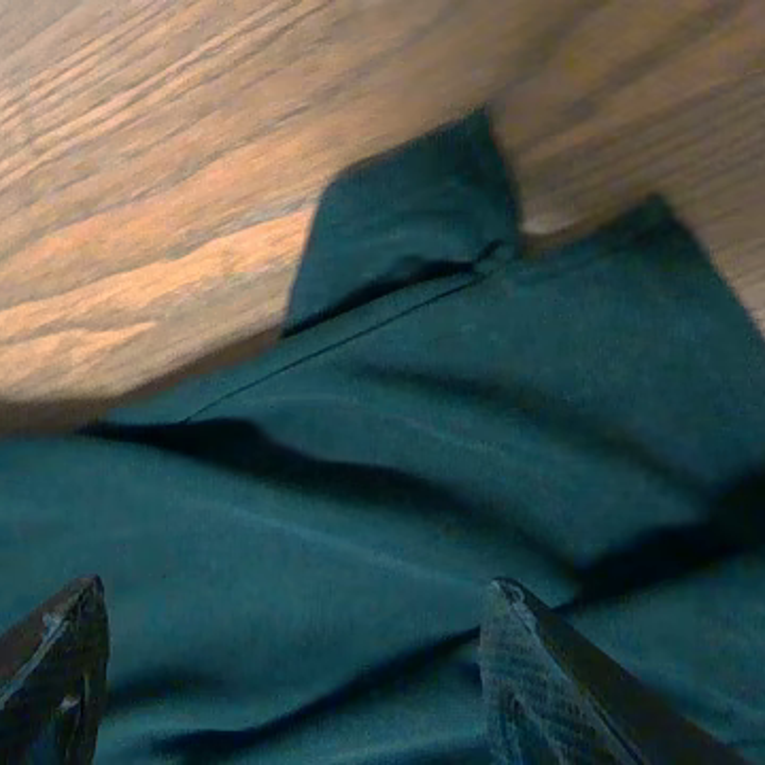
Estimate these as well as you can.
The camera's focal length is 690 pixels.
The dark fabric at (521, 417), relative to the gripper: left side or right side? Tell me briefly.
Should be right.
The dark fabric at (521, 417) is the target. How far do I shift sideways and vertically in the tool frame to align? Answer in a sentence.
Move 6.8 centimetres to the right and 2.7 centimetres down.
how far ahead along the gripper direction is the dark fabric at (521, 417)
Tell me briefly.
The dark fabric at (521, 417): 11.5 centimetres.
